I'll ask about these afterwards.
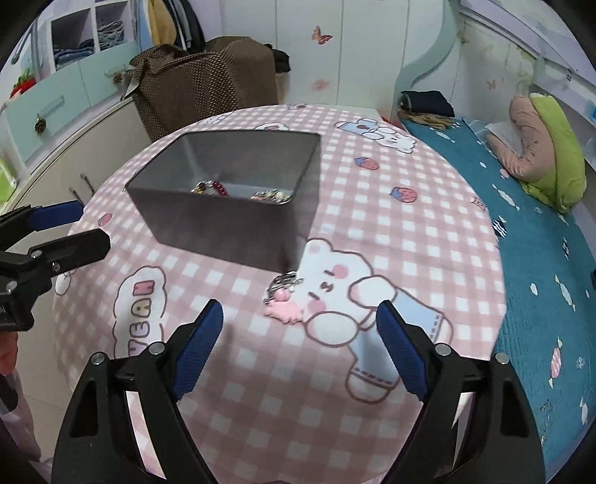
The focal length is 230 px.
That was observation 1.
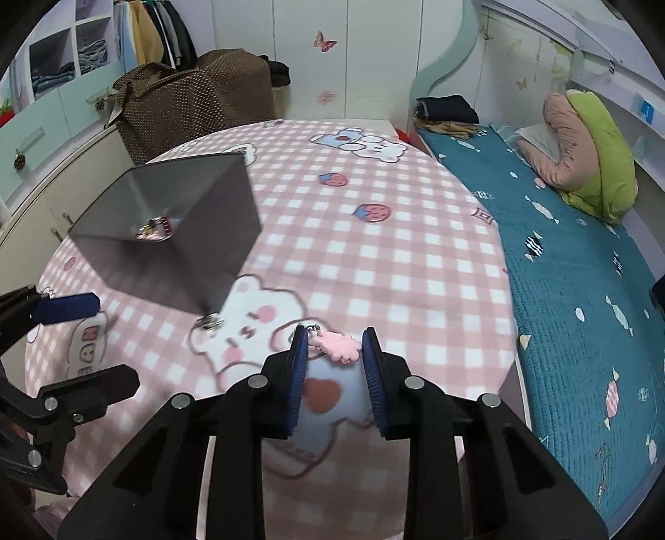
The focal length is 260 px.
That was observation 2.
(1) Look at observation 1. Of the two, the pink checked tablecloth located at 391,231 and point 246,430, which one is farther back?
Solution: pink checked tablecloth located at 391,231
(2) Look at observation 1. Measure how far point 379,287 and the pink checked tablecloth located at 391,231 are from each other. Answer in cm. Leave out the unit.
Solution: 5.9
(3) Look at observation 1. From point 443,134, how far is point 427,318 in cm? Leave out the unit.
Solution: 128.2
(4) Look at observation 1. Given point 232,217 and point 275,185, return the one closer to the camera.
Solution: point 232,217
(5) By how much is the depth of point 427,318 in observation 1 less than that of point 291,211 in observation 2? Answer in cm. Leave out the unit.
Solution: 8.1
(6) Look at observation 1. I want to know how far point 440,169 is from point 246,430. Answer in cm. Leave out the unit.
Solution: 34.9
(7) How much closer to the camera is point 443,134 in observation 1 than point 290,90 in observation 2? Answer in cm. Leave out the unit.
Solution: 20.8
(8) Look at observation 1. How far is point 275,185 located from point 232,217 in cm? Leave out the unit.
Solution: 10.3
